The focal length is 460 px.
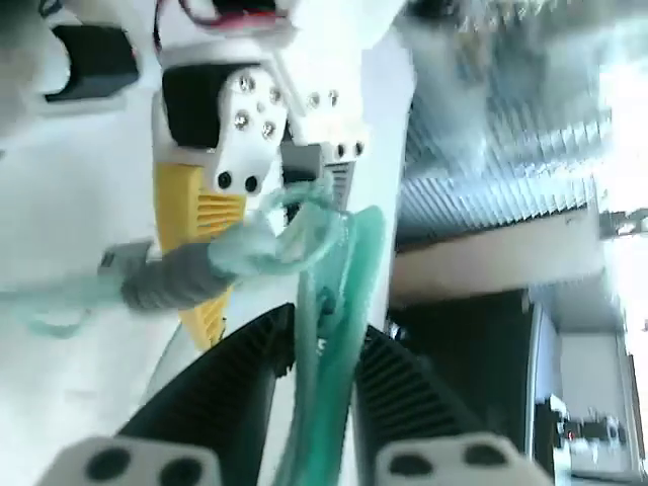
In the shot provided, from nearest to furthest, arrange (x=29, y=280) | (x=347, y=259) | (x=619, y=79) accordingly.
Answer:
(x=347, y=259), (x=29, y=280), (x=619, y=79)

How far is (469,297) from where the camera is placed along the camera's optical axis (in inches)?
63.97

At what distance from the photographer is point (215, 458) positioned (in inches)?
2.94

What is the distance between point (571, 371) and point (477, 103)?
1.407m

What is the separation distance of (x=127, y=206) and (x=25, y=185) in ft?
0.224

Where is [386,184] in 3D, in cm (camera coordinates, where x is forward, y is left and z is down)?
(73.0, -8.4, -9.4)

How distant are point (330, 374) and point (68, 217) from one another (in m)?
0.258

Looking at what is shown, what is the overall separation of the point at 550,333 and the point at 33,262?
75.97 inches

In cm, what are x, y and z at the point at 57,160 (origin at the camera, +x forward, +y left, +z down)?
(29.8, 18.0, -5.4)

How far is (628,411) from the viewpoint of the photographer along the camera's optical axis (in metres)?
1.742

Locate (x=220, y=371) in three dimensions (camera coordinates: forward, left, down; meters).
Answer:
(0.103, 0.026, 0.029)

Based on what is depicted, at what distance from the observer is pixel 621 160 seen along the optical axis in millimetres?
1031

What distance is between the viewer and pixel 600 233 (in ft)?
4.128

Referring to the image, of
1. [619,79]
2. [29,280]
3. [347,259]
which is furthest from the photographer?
[619,79]

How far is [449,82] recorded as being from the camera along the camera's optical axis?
91.8 centimetres

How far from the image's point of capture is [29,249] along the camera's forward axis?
0.279 m

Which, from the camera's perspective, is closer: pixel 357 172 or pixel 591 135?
pixel 357 172

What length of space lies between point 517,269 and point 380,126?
0.884 m

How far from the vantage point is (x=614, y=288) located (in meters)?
1.557

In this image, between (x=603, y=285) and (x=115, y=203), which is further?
(x=603, y=285)

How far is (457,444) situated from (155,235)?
0.320 m

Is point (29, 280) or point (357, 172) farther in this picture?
point (357, 172)

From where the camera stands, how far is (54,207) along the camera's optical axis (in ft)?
0.963
